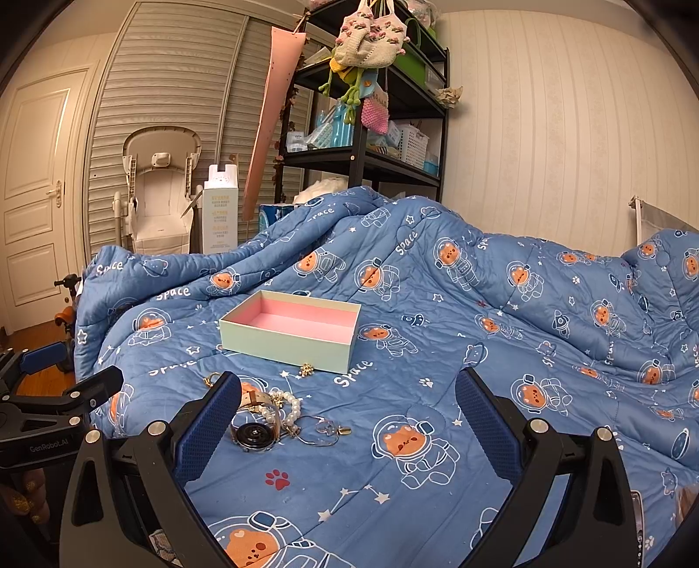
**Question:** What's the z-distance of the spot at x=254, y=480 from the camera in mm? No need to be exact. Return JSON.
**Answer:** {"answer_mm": 180}

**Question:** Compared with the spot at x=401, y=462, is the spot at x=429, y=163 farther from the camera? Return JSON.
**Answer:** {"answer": true}

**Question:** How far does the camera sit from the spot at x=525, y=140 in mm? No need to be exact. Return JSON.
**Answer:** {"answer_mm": 1029}

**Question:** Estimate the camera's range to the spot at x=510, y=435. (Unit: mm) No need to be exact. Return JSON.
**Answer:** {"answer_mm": 63}

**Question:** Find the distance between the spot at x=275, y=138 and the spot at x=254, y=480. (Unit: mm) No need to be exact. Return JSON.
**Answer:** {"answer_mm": 1304}

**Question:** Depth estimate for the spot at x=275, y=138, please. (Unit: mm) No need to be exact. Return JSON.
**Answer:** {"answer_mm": 1082}

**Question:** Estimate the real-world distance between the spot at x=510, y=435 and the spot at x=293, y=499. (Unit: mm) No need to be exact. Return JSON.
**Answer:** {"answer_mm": 190}

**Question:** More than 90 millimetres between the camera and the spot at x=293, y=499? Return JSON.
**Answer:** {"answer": true}

